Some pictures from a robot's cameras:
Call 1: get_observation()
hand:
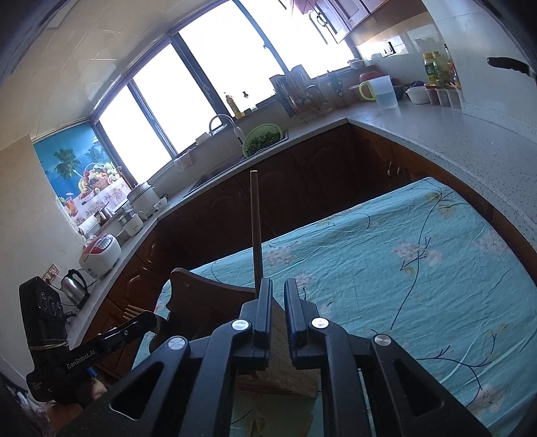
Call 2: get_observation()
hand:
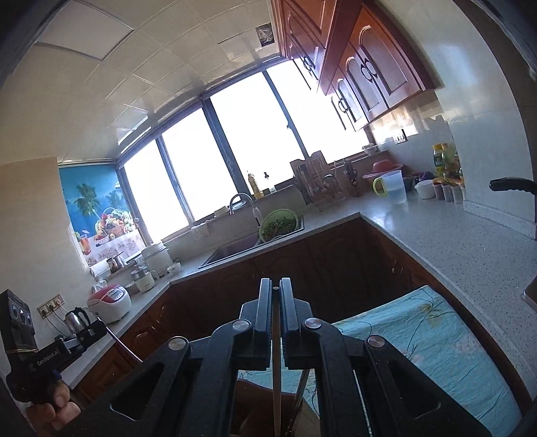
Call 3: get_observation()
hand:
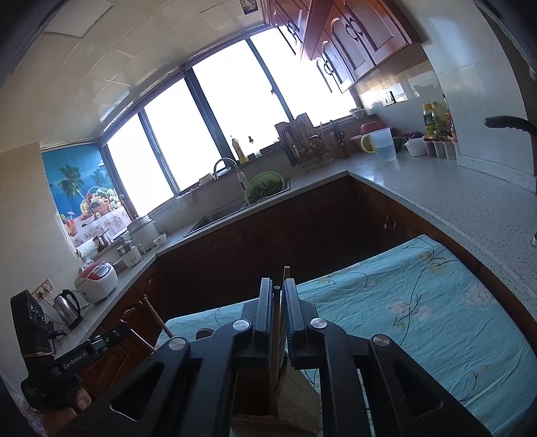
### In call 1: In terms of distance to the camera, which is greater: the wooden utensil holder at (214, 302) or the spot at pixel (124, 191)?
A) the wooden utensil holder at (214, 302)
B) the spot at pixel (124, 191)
B)

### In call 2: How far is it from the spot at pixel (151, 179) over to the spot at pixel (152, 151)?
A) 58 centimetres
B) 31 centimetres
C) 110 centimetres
B)

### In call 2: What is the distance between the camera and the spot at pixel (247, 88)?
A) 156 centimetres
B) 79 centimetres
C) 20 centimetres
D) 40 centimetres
A)

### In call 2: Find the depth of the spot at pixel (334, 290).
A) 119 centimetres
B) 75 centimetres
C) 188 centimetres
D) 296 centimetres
A)

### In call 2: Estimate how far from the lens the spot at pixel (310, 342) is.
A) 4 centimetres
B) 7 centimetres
B)

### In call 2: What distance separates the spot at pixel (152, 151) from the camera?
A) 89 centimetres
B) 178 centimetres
B)

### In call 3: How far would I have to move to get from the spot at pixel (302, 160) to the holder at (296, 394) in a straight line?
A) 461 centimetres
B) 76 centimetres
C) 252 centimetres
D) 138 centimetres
D)

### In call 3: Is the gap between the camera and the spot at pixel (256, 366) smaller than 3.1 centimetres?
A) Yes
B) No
B)

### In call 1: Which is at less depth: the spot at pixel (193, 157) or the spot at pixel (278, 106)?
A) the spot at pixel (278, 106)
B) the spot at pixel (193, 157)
A)

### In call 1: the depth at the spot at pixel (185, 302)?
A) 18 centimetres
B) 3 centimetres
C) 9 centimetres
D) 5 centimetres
A)

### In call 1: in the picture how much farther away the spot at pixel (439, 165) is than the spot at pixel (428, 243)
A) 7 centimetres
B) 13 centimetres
A)

